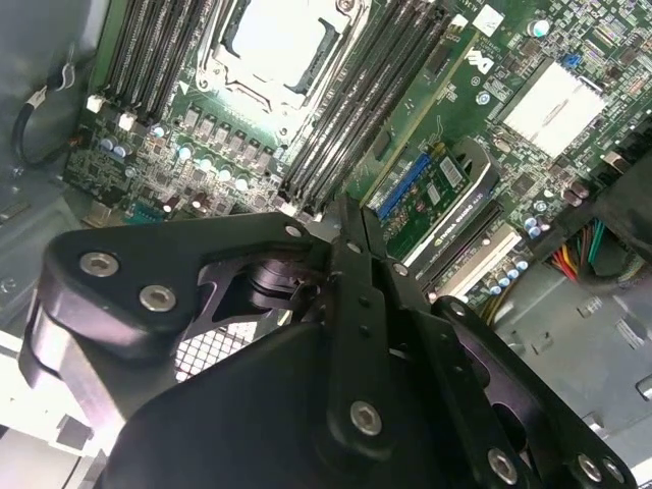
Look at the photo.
| estimated depth of point (30, 349) | 79 millimetres |
| true distance point (133, 203) to point (476, 172) | 233 millimetres |
| true distance point (281, 340) to point (348, 118) | 197 millimetres |
| sensor-to-point (280, 54) distance | 230 millimetres |
| point (479, 147)–point (30, 349) distance | 208 millimetres |
